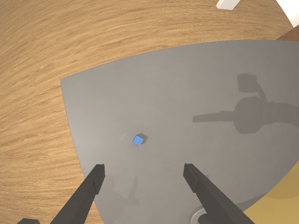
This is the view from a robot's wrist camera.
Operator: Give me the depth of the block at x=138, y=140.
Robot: It's roughly 13.8 in from the lens.
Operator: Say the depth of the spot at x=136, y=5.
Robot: I'd estimate 52.4 in.
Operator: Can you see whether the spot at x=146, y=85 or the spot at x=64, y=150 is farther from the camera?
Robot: Looks like the spot at x=64, y=150.
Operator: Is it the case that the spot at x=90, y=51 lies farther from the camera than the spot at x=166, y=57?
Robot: Yes
